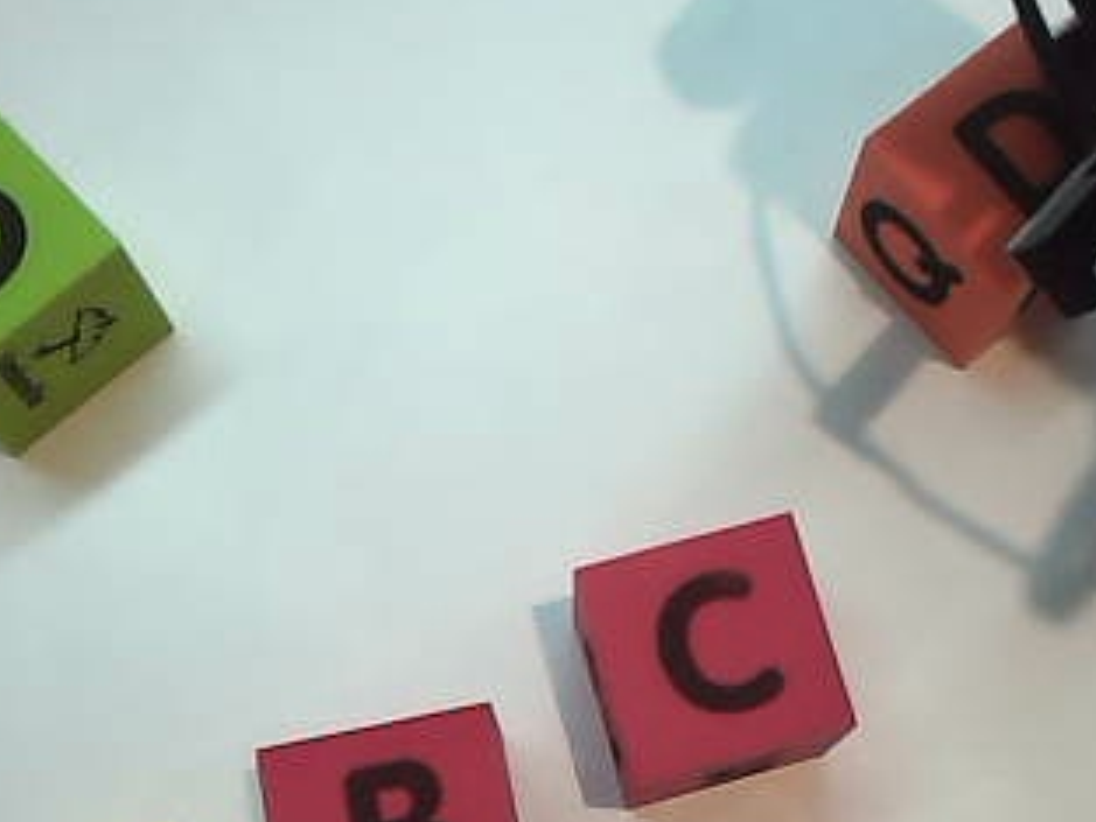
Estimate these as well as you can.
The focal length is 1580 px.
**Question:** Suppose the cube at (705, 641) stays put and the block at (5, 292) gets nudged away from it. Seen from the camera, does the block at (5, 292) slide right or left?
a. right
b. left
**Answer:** b

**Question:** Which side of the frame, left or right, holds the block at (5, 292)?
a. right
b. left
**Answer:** b

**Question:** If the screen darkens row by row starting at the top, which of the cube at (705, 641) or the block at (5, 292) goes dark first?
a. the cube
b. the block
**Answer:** b

